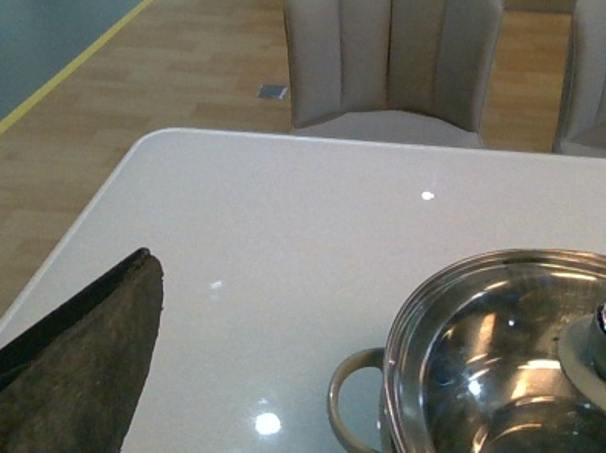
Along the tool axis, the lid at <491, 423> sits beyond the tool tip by 179 mm.
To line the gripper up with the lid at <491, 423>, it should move 81 mm to the right and 287 mm down.
